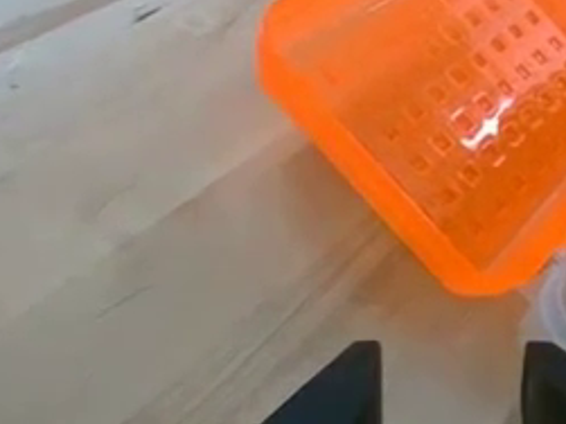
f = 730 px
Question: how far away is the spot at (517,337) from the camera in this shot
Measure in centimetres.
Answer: ~26.9 cm

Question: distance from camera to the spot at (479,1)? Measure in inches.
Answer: ~14.1 in

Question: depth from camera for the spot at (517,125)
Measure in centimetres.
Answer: ~32.6 cm

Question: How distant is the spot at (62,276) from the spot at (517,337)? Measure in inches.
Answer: ~6.5 in

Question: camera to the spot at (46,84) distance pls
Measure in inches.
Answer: ~11.4 in

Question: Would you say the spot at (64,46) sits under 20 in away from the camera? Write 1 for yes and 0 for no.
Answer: 1

